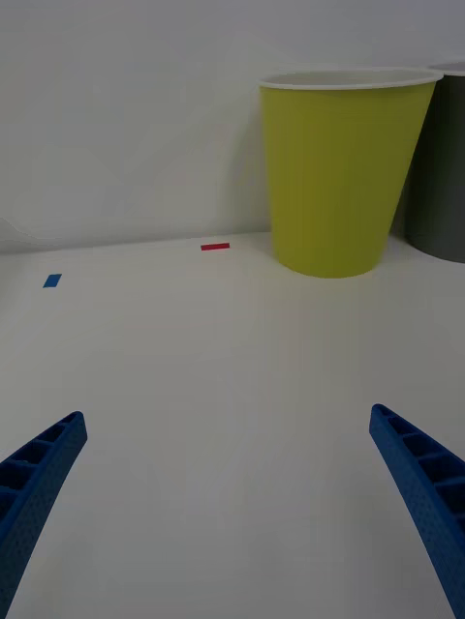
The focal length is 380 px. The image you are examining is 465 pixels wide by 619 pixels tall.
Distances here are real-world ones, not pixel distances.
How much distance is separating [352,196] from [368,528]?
1.113 feet

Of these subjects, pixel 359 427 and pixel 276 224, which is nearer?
pixel 359 427

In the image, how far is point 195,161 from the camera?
1.888ft

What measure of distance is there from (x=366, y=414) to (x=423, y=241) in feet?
1.147

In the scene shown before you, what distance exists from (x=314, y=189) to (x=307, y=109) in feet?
0.282

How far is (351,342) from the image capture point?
1.325ft

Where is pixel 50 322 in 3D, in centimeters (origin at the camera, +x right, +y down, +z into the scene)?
(-22.1, 1.4, 46.5)

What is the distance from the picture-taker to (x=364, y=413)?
0.323 metres

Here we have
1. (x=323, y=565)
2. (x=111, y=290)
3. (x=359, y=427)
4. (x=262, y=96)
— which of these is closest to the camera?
(x=323, y=565)

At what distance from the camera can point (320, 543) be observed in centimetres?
24.1

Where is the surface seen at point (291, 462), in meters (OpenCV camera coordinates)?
(0.045, 0.115, 0.287)

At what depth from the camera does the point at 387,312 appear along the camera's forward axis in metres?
0.443

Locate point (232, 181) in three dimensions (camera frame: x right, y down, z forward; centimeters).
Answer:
(0.2, -20.5, 59.8)

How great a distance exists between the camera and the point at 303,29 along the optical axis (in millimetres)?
492

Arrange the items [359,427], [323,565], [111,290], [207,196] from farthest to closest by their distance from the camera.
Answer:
[207,196], [111,290], [359,427], [323,565]

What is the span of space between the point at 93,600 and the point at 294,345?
0.271 metres

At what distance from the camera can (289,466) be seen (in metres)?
0.285

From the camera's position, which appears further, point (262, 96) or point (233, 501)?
point (262, 96)

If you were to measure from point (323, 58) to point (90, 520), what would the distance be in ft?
1.946

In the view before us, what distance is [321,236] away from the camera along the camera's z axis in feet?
1.570

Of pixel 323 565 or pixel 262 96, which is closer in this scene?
pixel 323 565

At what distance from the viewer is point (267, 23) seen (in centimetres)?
48.4

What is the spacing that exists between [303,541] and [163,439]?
0.130 metres
